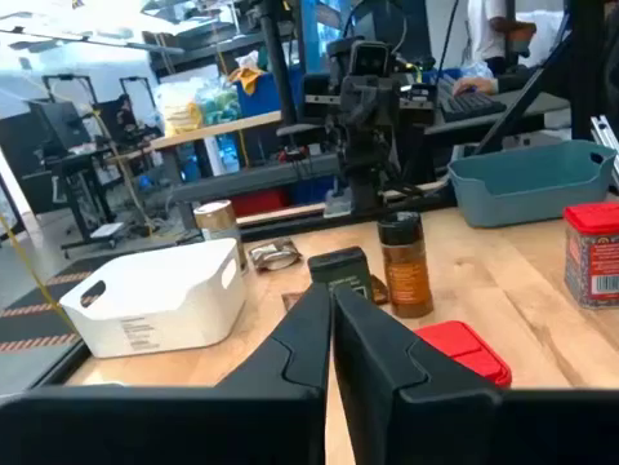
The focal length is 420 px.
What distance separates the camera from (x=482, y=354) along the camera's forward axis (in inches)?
9.66

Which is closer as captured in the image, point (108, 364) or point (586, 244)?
point (586, 244)

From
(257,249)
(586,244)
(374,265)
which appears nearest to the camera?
(586,244)

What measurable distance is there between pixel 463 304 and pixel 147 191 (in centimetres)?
498.2

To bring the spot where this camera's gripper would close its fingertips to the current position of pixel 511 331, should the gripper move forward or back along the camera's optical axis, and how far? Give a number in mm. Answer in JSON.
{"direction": "forward", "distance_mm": 277}

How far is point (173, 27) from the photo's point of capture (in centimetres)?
483.5

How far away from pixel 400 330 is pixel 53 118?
4.511m

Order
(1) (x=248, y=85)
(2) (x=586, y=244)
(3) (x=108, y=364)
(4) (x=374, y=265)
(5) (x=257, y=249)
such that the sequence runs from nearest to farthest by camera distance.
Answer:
(2) (x=586, y=244) < (3) (x=108, y=364) < (4) (x=374, y=265) < (5) (x=257, y=249) < (1) (x=248, y=85)

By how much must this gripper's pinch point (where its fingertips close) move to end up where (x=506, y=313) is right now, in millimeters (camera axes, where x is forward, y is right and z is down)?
(304, 186, 59)

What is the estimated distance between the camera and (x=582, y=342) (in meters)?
0.353

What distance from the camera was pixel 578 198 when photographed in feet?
1.895

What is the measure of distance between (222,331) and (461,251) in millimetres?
327

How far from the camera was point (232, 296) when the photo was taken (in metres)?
0.506

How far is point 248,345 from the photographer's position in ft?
1.498

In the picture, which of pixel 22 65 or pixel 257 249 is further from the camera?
pixel 22 65

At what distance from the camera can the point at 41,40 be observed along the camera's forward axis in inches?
181.58

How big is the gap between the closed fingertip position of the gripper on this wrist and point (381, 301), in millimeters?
386

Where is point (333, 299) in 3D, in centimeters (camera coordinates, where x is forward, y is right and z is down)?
(9.7, 0.5, 1.5)

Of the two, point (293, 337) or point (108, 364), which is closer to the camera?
point (293, 337)

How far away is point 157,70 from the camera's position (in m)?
4.898

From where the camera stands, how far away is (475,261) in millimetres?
529

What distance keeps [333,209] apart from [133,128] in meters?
4.395

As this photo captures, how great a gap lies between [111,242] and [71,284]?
3.166 ft

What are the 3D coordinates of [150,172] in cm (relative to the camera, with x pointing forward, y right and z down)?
(496.1, -192.5, -72.2)

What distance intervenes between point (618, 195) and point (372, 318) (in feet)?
2.376

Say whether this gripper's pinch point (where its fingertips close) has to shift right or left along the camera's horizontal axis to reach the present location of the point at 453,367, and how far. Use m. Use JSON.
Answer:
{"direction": "right", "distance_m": 0.017}

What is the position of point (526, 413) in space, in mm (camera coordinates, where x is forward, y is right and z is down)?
(34, 18, 15)
